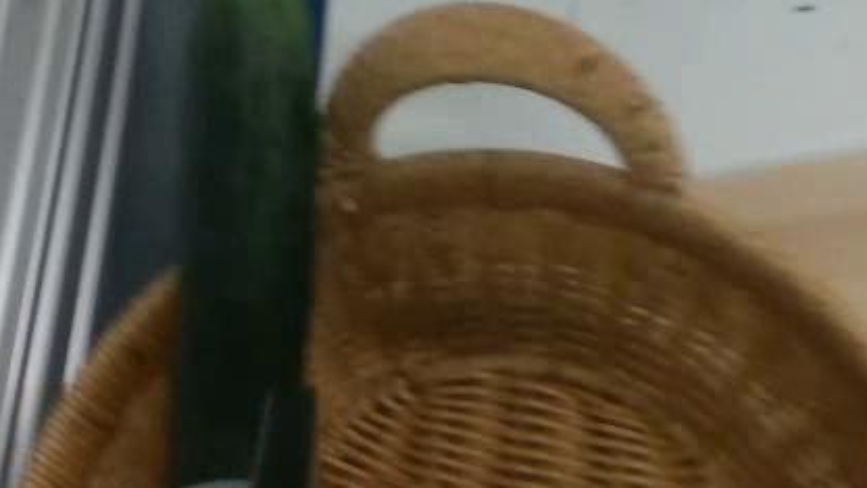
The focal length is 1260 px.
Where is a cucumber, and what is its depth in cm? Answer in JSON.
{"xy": [253, 61], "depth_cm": 34.7}
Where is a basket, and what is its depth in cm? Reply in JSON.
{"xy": [592, 405], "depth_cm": 40.8}
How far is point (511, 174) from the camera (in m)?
0.373
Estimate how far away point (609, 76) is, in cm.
33.5
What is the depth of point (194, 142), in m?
0.349
